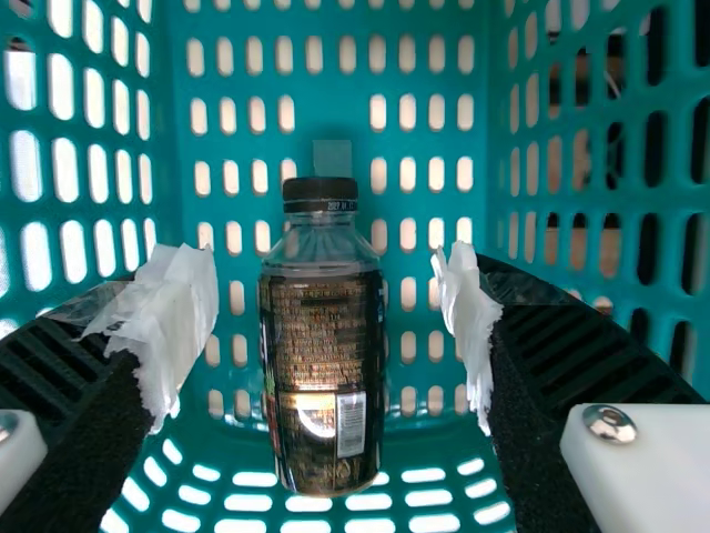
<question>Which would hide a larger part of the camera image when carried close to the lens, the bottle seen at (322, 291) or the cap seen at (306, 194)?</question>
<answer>the bottle</answer>
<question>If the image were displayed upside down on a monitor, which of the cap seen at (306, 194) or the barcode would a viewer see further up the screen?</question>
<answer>the barcode</answer>
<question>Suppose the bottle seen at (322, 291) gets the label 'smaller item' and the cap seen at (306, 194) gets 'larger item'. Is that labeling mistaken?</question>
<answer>yes</answer>
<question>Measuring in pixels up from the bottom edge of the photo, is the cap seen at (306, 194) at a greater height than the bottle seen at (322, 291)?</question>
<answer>yes</answer>
